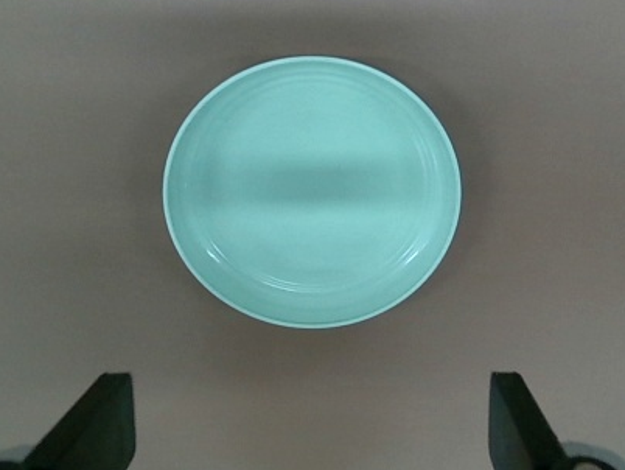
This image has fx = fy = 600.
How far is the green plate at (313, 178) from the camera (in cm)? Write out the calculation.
Actual size ~ 19.6 cm
Opposite edges: (164, 192), (459, 192)
Size in pixels = 459 - 164 = 295 px
Depth = focal length * actual size / size in pixels = 600 * 19.6 / 295 = 39.9 cm
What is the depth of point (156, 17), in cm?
38.1
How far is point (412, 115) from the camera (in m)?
0.397
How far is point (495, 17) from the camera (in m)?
0.392
